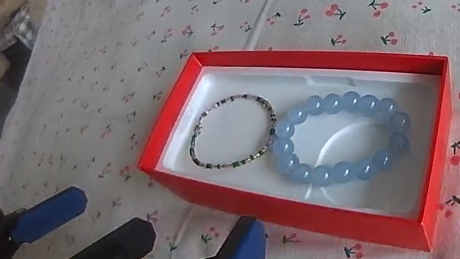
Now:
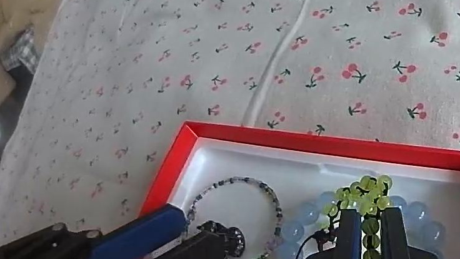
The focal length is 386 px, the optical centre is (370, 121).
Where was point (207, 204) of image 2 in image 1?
[211, 119]
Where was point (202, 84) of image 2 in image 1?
[202, 31]
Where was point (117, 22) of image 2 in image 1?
out of view
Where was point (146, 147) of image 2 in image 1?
[152, 89]
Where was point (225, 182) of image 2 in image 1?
[227, 100]
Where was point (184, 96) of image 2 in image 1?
[186, 43]
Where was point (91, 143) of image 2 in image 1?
[98, 94]
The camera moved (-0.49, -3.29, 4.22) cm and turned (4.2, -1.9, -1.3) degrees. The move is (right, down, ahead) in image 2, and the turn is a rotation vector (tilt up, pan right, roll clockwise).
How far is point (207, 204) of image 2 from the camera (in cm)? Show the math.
In image 1: (211, 119)
Lens distortion: too large to triangulate
Depth ≈ 20.1 cm
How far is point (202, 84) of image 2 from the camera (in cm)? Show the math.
In image 1: (202, 31)
Lens distortion: too large to triangulate
Depth ≈ 30.3 cm
